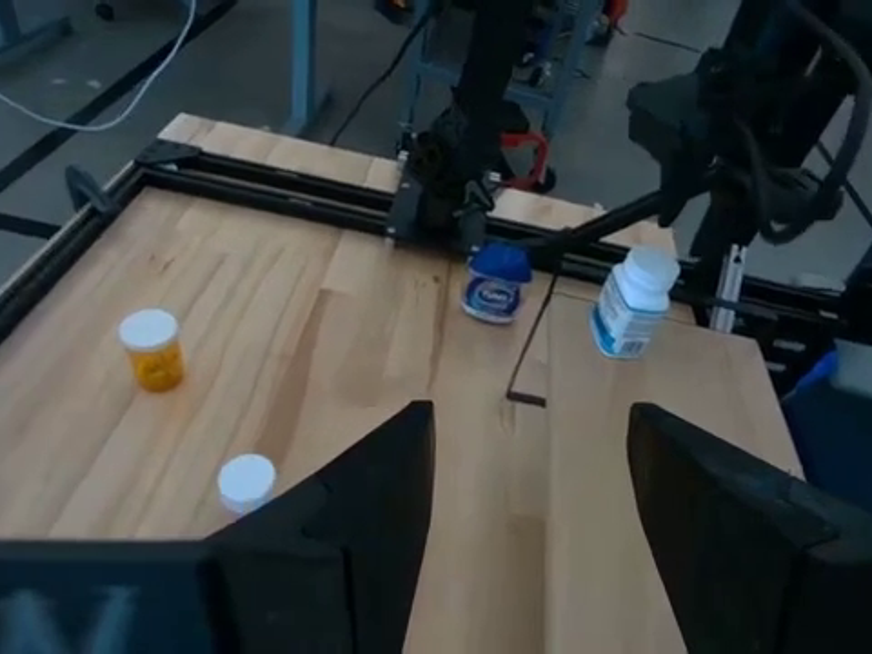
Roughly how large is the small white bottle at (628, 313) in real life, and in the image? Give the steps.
Actual size ≈ 9.3 cm
Edges: (607, 355), (660, 250)
Apparent size = √((660 − 607)² + (355 − 250)²) = 118 px
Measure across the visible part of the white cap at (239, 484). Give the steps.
Actual size ≈ 3.7 cm
Edges: (218, 484), (273, 484)
Apparent size = 273 − 218 = 55 px
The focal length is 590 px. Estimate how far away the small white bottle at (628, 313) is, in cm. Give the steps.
Depth = focal length × actual size ÷ apparent size = 590 × 9.3 ÷ 118 = 46.5 cm
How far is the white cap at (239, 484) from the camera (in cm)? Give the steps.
Depth = focal length × actual size ÷ apparent size = 590 × 3.7 ÷ 55 = 39.7 cm
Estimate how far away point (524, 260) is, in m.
0.65
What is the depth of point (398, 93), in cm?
312.8
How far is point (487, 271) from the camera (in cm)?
64.4
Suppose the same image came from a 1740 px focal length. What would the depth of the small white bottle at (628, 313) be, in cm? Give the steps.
Depth = focal length × actual size ÷ apparent size = 1740 × 9.3 ÷ 118 = 137.1 cm
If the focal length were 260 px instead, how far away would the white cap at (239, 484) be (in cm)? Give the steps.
Depth = focal length × actual size ÷ apparent size = 260 × 3.7 ÷ 55 = 17.5 cm
